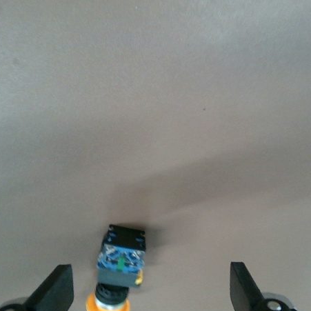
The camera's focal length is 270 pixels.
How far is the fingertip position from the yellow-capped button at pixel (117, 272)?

2.6 inches

